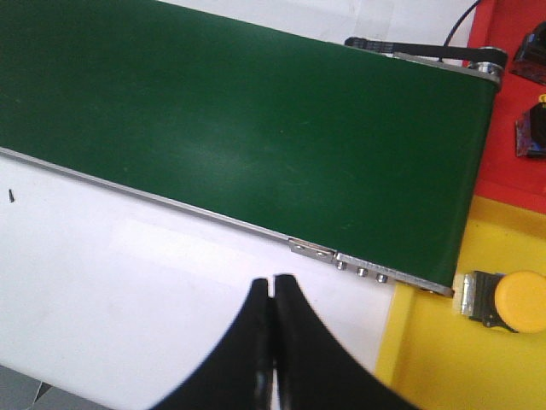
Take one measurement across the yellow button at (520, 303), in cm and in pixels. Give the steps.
True size ≈ 3.6 cm
Edge pixels: (520, 271), (520, 331)
Size in the image = 331 − 271 = 60 px
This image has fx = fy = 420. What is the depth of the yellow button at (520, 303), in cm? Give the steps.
Depth = focal length × true size ÷ size in the image = 420 × 3.6 ÷ 60 = 25.2 cm
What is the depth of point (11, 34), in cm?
34.0
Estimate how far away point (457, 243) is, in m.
0.277
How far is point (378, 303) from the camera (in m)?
0.339
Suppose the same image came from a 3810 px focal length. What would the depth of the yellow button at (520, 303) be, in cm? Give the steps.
Depth = focal length × true size ÷ size in the image = 3810 × 3.6 ÷ 60 = 228.6 cm
